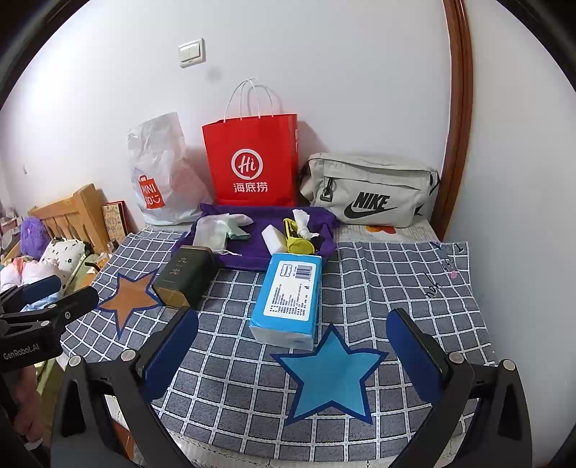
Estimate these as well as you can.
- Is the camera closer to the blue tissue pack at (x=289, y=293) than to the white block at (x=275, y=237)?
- yes
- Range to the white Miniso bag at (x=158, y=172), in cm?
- Around 47.4 cm.
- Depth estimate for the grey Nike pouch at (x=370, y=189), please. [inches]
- Looks like 20.3 in.
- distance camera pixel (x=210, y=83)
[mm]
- I'd say 498 mm.
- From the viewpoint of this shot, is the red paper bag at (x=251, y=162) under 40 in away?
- yes
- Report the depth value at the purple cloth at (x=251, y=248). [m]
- Maybe 0.502 m.
